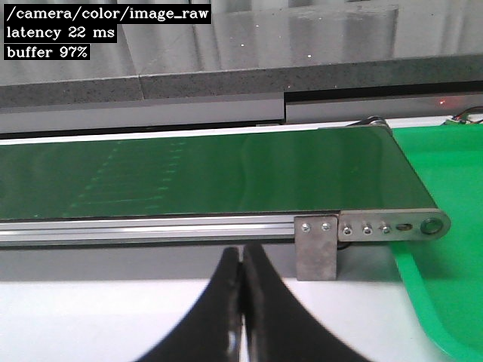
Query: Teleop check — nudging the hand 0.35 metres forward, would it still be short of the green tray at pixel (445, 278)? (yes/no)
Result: No.
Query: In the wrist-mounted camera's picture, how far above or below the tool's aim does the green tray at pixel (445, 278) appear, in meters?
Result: down: 0.113
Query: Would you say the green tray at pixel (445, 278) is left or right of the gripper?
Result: right
